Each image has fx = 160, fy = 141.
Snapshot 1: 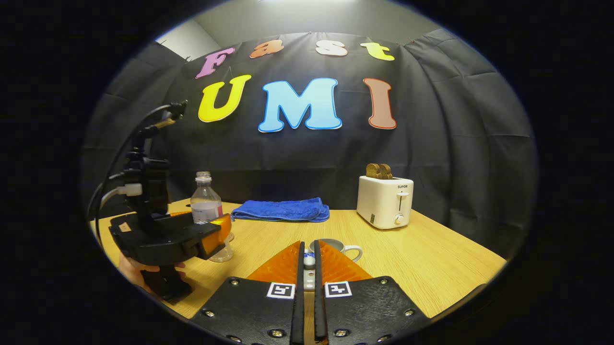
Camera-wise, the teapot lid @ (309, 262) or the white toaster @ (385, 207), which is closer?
The teapot lid sits closer.
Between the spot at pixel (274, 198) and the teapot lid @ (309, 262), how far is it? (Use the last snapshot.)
22.8 inches or so.
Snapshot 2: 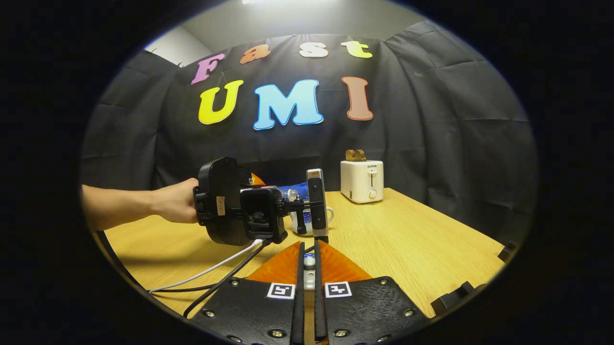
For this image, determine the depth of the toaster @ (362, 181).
The toaster @ (362, 181) sits about 20.0 inches away.
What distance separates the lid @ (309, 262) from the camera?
3.9 inches.
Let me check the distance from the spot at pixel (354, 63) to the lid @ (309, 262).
That's roughly 43.0 inches.
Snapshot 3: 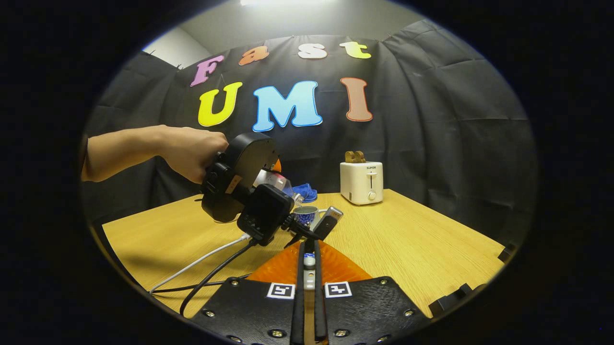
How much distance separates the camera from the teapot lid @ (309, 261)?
The depth is 3.9 inches.
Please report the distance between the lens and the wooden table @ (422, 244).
Roughly 8.3 inches.
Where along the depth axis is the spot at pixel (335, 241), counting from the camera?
The spot at pixel (335, 241) sits about 11.7 inches away.
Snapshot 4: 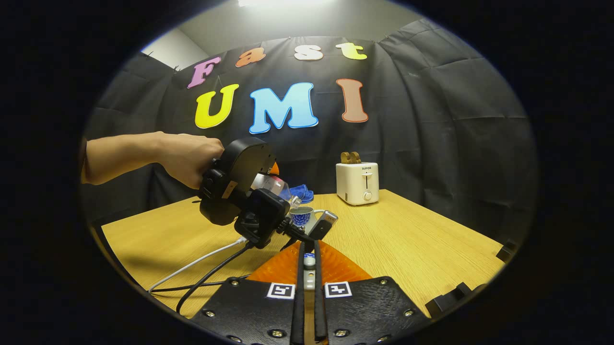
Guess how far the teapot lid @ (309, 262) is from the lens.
Approximately 3.9 inches.
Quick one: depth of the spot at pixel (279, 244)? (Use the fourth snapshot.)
Looks like 11.7 inches.
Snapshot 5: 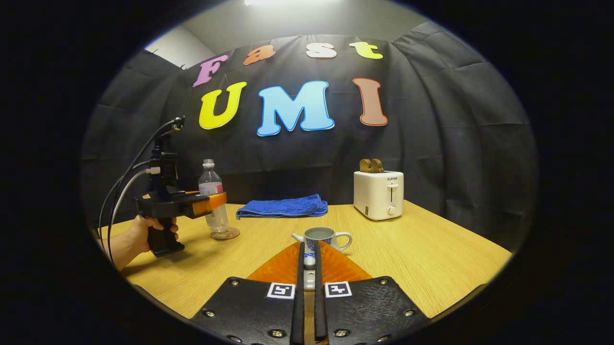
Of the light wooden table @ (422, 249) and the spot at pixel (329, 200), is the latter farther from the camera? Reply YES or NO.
YES.
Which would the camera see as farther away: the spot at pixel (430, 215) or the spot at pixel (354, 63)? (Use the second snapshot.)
Probably the spot at pixel (354, 63).
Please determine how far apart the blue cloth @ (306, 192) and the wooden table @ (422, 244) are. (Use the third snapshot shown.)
roughly 19.5 inches
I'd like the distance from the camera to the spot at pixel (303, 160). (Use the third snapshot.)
Looks like 29.5 inches.
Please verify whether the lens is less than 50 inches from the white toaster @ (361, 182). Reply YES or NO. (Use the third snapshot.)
YES.
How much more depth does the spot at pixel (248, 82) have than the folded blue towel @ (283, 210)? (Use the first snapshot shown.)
The spot at pixel (248, 82) sits 3.6 inches further back.
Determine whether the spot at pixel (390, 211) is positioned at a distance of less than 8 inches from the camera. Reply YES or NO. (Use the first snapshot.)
NO.
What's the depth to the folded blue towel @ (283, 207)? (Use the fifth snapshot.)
22.3 inches.
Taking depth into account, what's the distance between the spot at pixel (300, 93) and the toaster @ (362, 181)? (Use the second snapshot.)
That's roughly 23.7 inches.
